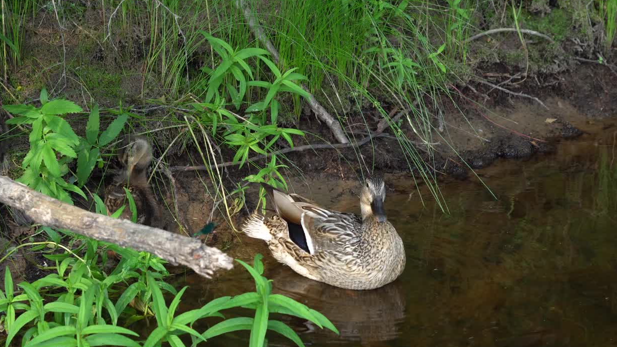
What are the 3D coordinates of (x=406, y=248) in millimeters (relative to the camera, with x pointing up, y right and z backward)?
(-583, 766, -4968)

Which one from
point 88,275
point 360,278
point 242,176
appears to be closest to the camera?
point 88,275

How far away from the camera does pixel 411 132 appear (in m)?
6.43

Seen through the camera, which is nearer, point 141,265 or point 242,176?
point 141,265

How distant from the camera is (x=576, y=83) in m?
7.45

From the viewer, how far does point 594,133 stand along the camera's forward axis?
6851 millimetres

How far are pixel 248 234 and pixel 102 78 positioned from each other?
1.83 m

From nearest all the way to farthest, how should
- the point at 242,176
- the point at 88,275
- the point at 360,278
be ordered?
the point at 88,275 → the point at 360,278 → the point at 242,176

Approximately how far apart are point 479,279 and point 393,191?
155 centimetres

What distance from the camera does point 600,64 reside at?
7.71 meters

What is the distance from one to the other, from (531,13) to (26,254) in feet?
20.3

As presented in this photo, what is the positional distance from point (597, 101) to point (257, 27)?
14.3 ft

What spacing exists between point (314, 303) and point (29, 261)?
204 centimetres

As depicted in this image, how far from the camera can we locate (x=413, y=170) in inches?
243

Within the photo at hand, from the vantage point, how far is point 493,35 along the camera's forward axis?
7.37 metres

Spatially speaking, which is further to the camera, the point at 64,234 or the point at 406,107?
the point at 406,107

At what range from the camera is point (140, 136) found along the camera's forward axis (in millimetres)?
4902

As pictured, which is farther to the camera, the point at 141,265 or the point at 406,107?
the point at 406,107

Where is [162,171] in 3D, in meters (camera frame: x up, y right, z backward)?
(0.02, -1.17, -5.12)

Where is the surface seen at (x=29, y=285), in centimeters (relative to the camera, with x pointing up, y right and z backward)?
(-61, -152, -345)

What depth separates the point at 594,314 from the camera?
4003 millimetres

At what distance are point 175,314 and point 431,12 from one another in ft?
14.1

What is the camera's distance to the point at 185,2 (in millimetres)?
5312
